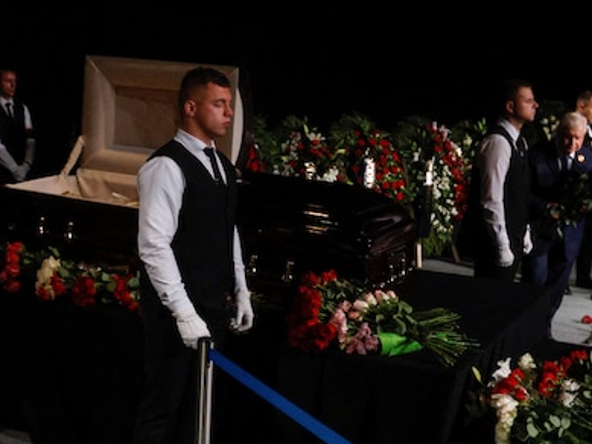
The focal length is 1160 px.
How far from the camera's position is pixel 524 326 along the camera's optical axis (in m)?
4.97

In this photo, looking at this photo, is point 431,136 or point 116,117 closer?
point 116,117

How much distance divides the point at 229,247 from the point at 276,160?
4146 millimetres

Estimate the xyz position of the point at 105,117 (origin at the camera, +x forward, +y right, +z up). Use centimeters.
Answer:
(508, -83, 46)

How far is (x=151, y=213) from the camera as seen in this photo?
3601 millimetres

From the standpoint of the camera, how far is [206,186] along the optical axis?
12.1ft

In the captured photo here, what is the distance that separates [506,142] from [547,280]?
1.28 metres

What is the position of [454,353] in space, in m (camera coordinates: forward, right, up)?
(4.07, 0.54, -0.45)

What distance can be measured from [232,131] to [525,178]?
1946 millimetres

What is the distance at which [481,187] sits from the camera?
18.8ft

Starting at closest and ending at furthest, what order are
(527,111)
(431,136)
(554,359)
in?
(554,359) < (527,111) < (431,136)

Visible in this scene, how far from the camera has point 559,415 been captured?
12.3 ft

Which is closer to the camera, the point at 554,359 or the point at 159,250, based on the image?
the point at 159,250

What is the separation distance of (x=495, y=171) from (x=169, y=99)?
168 centimetres

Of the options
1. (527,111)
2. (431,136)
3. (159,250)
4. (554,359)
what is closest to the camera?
(159,250)

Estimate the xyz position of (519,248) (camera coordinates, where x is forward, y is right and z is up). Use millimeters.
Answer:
(6119, 1141, -139)

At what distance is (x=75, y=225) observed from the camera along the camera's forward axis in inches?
192

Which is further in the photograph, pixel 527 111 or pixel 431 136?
pixel 431 136

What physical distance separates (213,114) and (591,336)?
3.90 metres

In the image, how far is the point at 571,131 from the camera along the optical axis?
6.36m

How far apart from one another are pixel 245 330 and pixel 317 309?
275mm

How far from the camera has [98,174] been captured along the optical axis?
5.17 m

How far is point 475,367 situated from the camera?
415 cm
